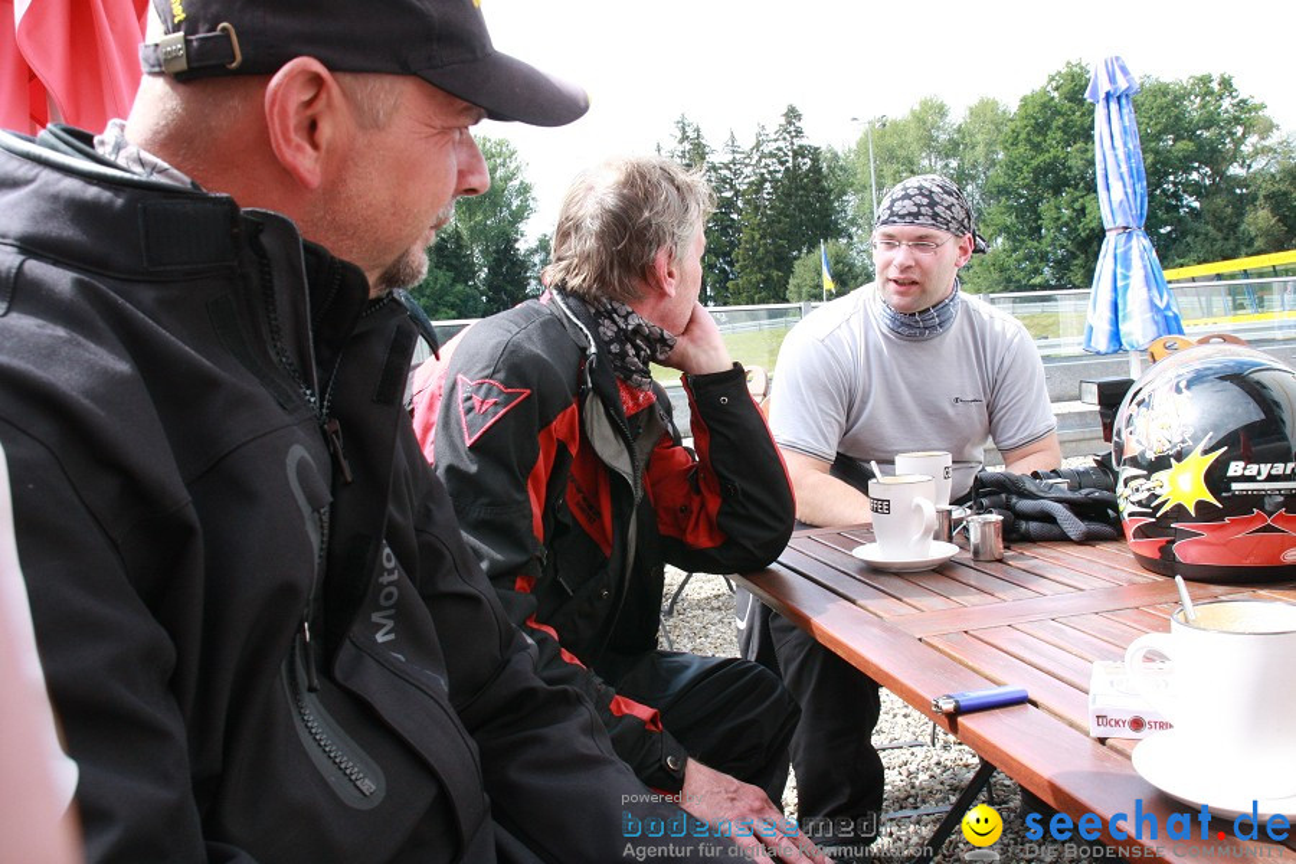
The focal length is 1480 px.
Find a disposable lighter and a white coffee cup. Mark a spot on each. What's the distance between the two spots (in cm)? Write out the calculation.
Disposable lighter: at (979, 700), depth ~ 131.2 cm
White coffee cup: at (903, 514), depth ~ 176.4 cm
Difference across the image ~ 14.0 cm
Depth difference = 176.4 - 131.2 = 45.2 cm
Distance = sqrt(difference across the image**2 + depth difference**2) = sqrt(14.0**2 + 45.2**2) = 47.3 cm
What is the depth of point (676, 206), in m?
1.878
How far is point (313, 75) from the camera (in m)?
1.224
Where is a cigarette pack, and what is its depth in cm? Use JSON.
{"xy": [1123, 702], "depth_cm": 123.8}
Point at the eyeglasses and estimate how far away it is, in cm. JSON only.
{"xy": [912, 245], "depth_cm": 258.5}
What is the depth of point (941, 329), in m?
2.531
